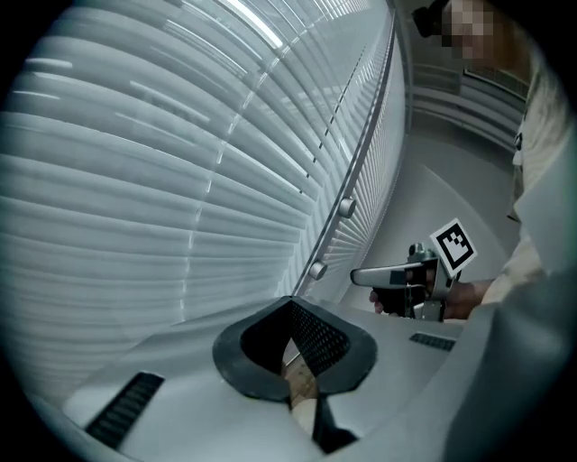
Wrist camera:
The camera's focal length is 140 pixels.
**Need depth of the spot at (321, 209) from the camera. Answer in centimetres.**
25cm

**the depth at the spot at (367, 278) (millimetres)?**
184mm

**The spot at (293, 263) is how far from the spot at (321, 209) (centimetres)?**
12cm

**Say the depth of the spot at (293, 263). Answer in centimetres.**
27cm

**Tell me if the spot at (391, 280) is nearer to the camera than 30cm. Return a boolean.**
true

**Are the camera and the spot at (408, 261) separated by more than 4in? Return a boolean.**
true

